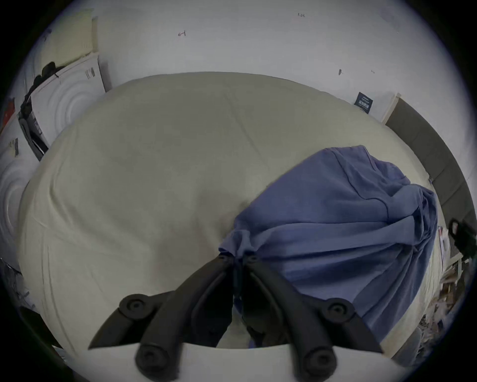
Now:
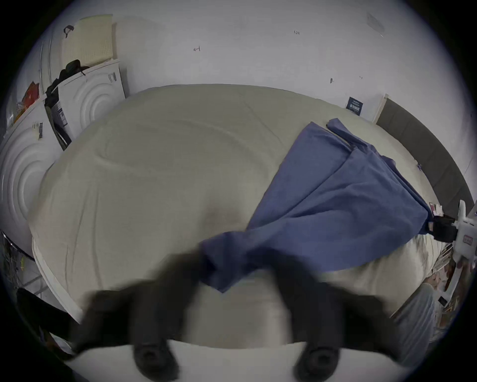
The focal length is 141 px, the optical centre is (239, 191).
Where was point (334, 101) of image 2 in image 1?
[341, 95]
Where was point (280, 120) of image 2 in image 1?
[274, 125]
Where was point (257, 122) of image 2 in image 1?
[235, 130]
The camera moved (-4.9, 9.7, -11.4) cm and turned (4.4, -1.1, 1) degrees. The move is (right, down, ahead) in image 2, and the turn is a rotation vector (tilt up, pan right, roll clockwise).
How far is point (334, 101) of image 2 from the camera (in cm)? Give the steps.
In image 1: (341, 95)
Lens distortion: too large to triangulate
Depth by eye ≈ 80.6 cm
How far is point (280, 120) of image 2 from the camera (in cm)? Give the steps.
In image 1: (274, 125)
Lens distortion: too large to triangulate
Depth by eye ≈ 35.2 cm
